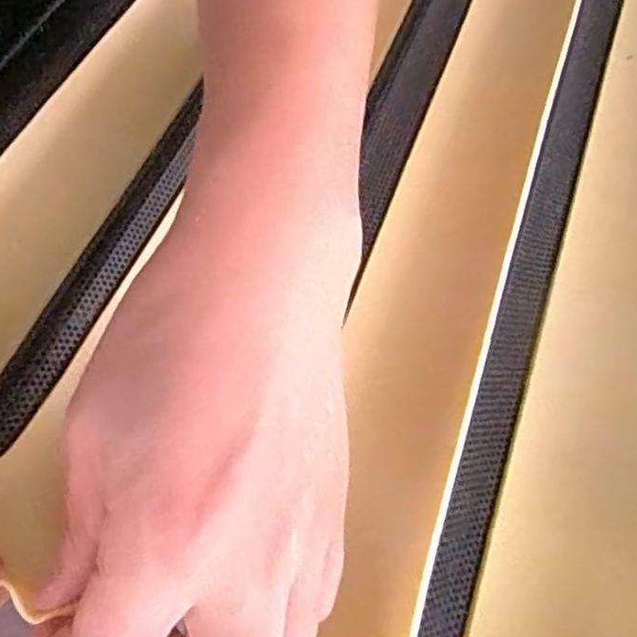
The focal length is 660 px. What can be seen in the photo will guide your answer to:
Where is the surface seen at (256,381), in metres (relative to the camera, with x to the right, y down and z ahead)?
(-0.018, 0.018, 0.188)

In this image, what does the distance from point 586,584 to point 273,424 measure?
15.2 centimetres

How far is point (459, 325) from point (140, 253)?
15.0 centimetres

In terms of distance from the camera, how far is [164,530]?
0.165 m

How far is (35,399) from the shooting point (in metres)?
0.269

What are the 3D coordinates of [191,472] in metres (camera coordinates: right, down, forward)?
(-0.034, 0.040, 0.171)

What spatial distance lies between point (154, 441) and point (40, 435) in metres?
0.116

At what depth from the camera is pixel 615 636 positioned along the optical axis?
0.249 m

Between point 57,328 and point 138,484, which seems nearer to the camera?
point 138,484

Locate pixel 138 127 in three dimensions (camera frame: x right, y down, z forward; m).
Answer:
(-0.104, -0.109, 0.366)

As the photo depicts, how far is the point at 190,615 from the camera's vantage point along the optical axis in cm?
18.5

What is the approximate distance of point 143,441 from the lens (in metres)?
0.175

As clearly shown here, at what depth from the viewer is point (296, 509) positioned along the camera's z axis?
0.623ft

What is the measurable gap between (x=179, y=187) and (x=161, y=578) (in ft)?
0.649

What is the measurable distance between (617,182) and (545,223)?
0.196 ft

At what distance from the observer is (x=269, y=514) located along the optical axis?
0.598 feet

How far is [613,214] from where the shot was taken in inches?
13.93

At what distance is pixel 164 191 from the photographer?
31.2 centimetres
